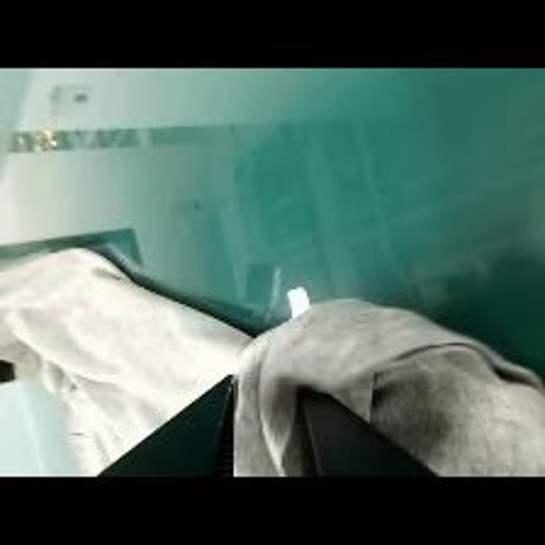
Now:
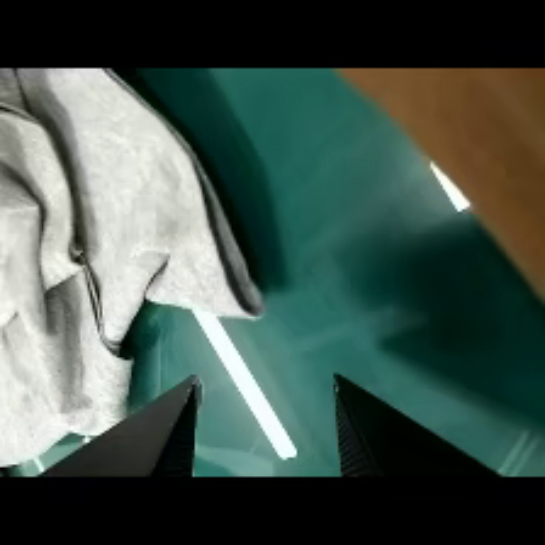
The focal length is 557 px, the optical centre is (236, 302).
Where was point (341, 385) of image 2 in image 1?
on the gripper
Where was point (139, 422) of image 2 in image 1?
on the gripper
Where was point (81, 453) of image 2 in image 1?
on the gripper
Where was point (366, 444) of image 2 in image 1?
on the gripper
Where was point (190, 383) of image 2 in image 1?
on the gripper
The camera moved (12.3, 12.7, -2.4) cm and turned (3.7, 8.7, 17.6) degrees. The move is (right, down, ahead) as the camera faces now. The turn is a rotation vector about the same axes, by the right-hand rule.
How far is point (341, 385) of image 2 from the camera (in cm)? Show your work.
Same point in image 1: it moves with the camera, so can't triangulate
Depth by eye ≈ 15.5 cm
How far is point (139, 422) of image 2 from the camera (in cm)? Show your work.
Same point in image 1: it moves with the camera, so can't triangulate
Depth by eye ≈ 13.0 cm
